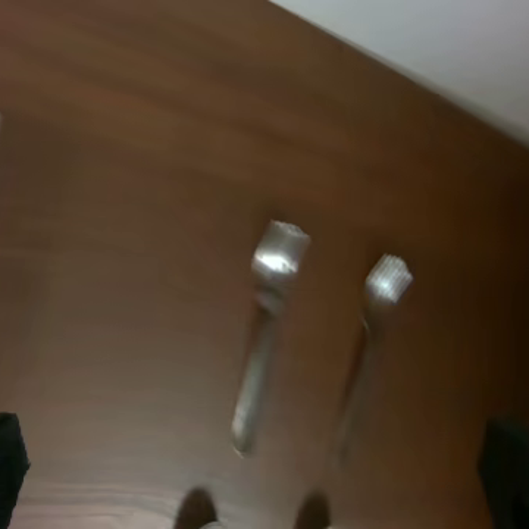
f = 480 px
Prompt: which way from the gripper is the silver metal fork seen at <282, 247> in the image, left or right?
Response: right

Prompt: From the long shiny metal handle seen at <246, 418>, which vertical direction in the image leads to the silver metal fork seen at <282, 247>? Say up or down.
Response: up

